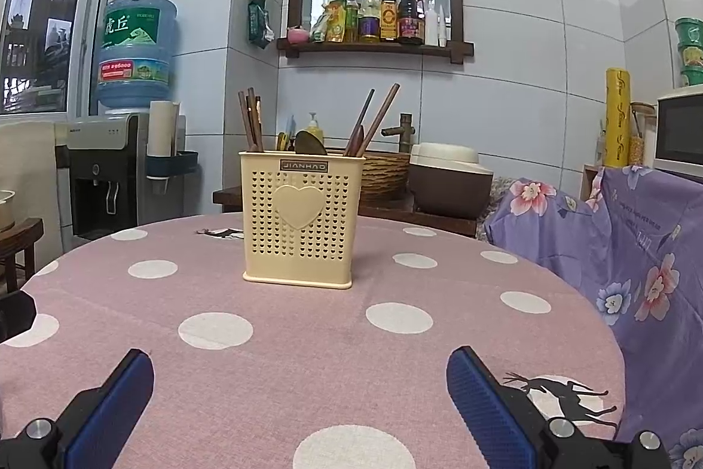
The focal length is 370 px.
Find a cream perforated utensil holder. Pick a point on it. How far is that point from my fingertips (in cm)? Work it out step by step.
Where the fingertips would meet: pixel (302, 347), depth ≈ 12.9 cm
Cream perforated utensil holder: pixel (300, 201), depth ≈ 41.0 cm
Ahead = object depth - fingertip depth = 41.0 - 12.9 = 28.1 cm
Right of the fingertips ≈ 0.0 cm
Down from the fingertips ≈ -8.6 cm
Distance = √(ahead² + right² + down²) = √(28.1² + 0.0² + (-8.6)²) = 29.4 cm
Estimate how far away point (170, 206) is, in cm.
120.0
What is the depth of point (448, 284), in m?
0.461
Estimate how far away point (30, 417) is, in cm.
18.0
